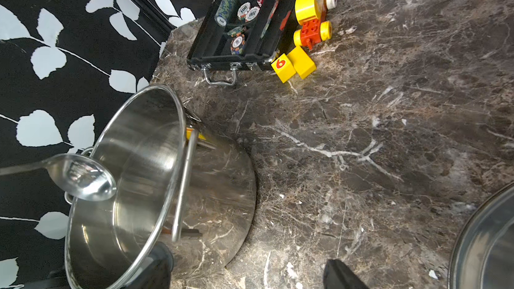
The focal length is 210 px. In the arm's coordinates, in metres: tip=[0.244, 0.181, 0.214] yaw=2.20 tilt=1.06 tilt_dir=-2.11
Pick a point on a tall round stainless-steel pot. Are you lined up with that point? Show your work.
Tall round stainless-steel pot: at (216, 196)
Where the gripper would land if it went straight down: (343, 265)
Offset right in the image ≈ -0.108 m
Offset up in the image ≈ 0.069 m
Image right, in the arm's axes = (cos(yaw), sin(yaw)) = (cos(2.20), sin(2.20)) = (-0.589, 0.808)
Image up, in the arm's axes = (-sin(yaw), cos(yaw)) = (-0.808, -0.589)
Move = offset right × image right + offset up × image up = -0.108 × (-0.589, 0.808) + 0.069 × (-0.808, -0.589) = (0.008, -0.128) m
Goal = tip + move = (0.244, 0.181) + (0.008, -0.128) = (0.252, 0.053) m
Distance to move = √(0.008² + (-0.128)²) = 0.128 m
Lined up (within 0.02 m)? 0.128 ≥ 0.02, so no
